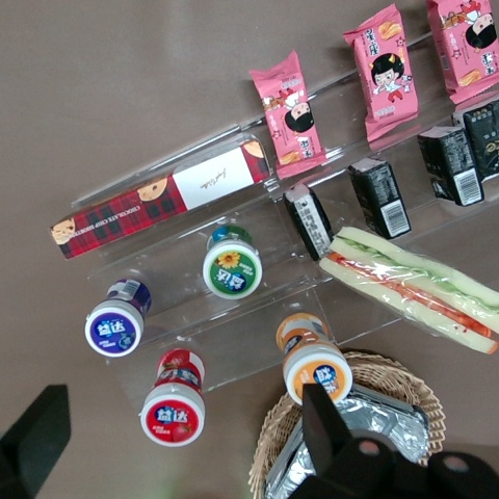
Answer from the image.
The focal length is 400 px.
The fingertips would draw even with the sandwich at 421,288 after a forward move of 17 cm.
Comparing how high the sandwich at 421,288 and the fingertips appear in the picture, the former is higher.
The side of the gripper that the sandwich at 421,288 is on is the right.
